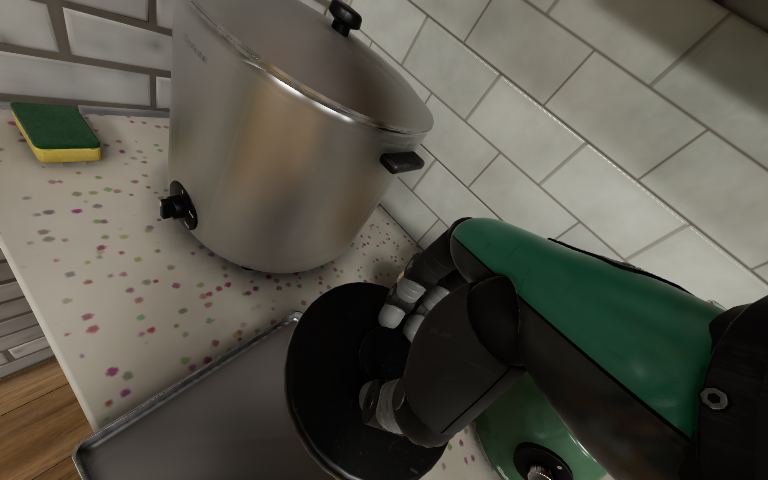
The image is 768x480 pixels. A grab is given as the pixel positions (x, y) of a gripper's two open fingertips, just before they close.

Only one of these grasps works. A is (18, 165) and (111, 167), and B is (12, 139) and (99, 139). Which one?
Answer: B

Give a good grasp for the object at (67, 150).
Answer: [[11, 137], [101, 142]]

